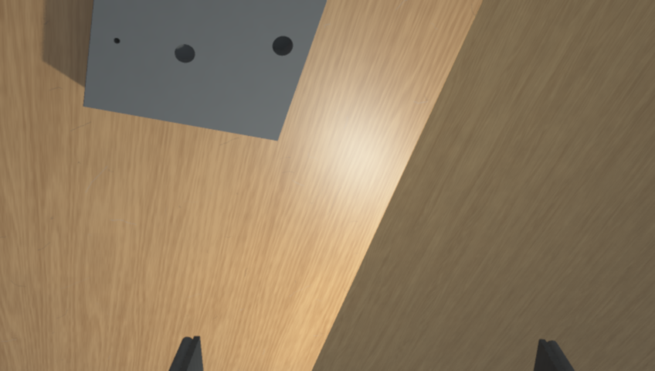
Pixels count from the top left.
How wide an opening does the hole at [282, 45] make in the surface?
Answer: approx. 0.7 inches
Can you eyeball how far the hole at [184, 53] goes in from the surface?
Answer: approx. 0.3 inches
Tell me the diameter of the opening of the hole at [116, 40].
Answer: approx. 0.2 inches
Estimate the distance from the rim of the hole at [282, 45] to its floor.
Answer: approx. 0.5 inches
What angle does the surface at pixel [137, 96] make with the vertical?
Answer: approx. 90 deg
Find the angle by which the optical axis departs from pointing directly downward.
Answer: approx. 41 deg
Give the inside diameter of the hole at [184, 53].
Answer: approx. 0.6 inches
